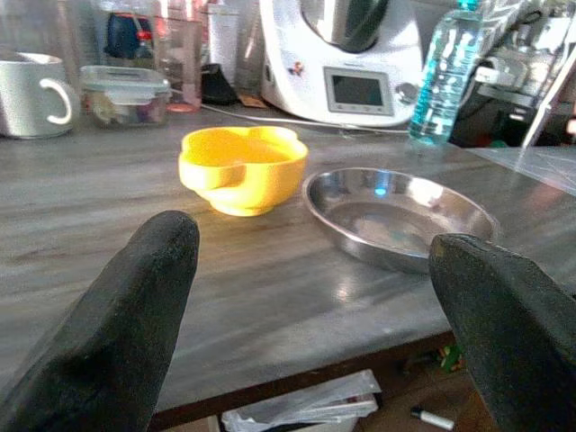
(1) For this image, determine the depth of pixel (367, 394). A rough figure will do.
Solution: 74 cm
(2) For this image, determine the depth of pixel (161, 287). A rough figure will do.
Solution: 8 cm
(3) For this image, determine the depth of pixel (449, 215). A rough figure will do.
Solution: 34 cm
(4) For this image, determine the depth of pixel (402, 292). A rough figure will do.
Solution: 26 cm
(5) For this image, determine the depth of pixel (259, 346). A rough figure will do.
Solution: 20 cm
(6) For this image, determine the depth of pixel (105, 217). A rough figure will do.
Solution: 30 cm
